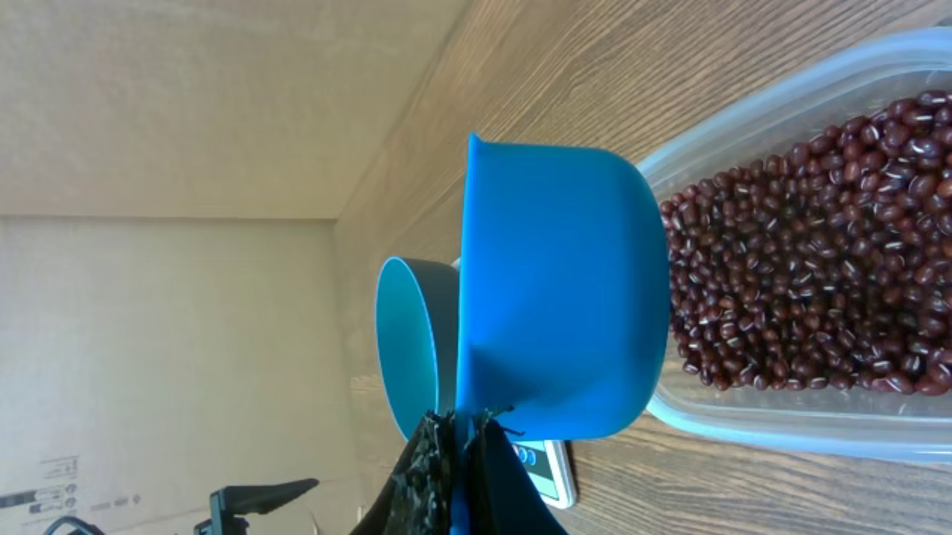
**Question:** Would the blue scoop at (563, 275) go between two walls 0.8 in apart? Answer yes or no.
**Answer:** No.

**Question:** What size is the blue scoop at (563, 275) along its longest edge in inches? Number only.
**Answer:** 2.7

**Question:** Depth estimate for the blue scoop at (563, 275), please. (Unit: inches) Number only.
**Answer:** 3.9

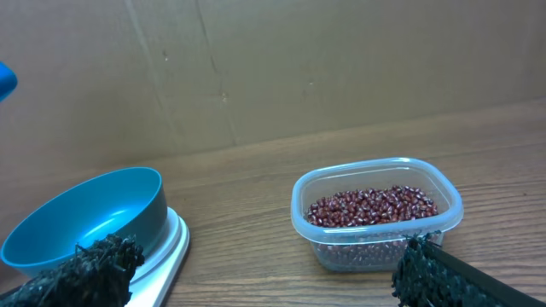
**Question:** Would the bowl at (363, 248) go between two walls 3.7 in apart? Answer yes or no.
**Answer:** No.

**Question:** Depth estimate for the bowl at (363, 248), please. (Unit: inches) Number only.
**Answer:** 9.9

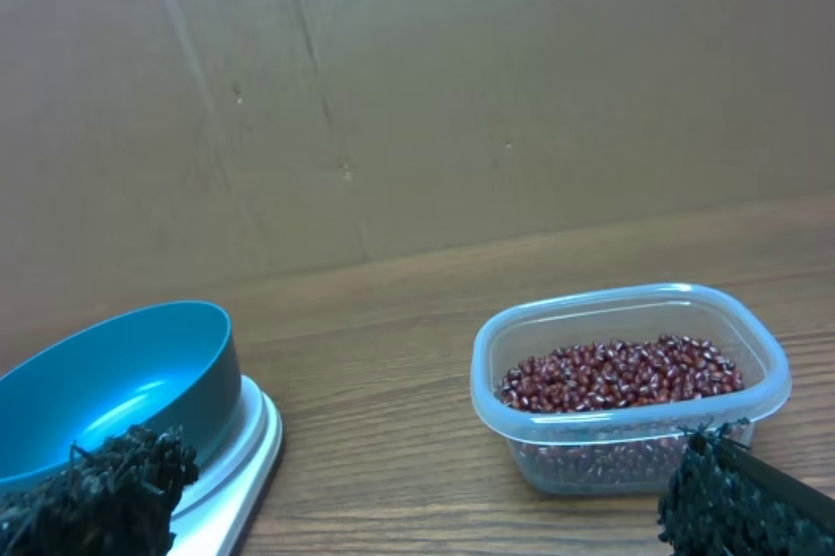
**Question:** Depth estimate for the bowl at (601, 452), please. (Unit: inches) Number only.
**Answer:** 9.9

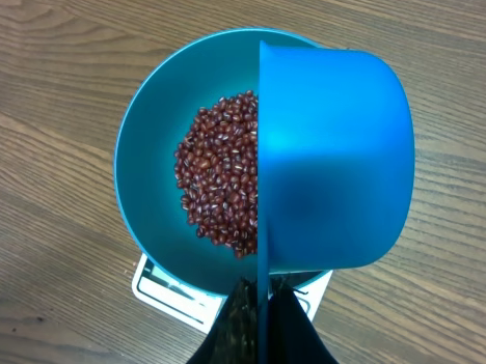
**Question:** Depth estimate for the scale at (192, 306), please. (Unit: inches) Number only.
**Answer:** 11.1

